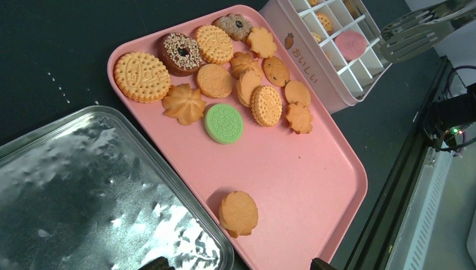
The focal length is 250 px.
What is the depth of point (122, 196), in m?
0.190
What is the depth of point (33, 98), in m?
0.179
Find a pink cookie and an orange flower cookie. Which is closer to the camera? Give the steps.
Pink cookie: at (351, 42), depth ~ 36.0 cm
Orange flower cookie: at (261, 43), depth ~ 30.6 cm
Depths: 30.6 < 36.0
Closer: orange flower cookie
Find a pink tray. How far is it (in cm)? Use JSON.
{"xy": [300, 171], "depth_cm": 29.7}
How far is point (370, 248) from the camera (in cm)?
32.1
